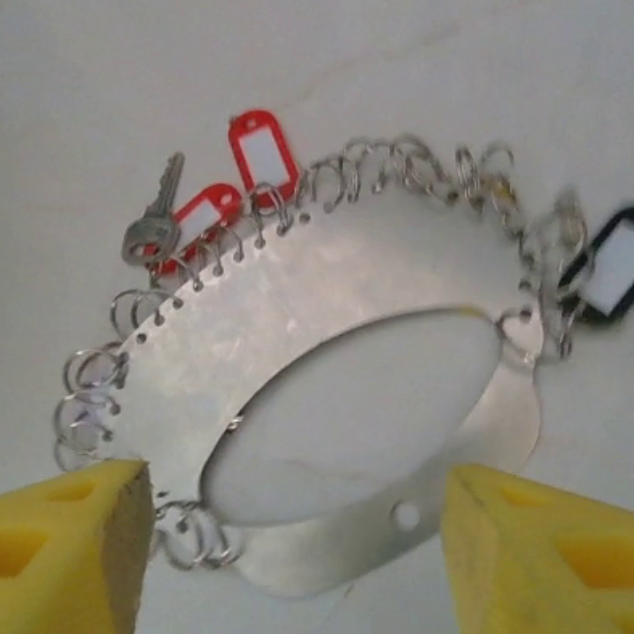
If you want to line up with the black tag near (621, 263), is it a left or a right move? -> right
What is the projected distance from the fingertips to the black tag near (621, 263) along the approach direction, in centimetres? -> about 11.6 cm
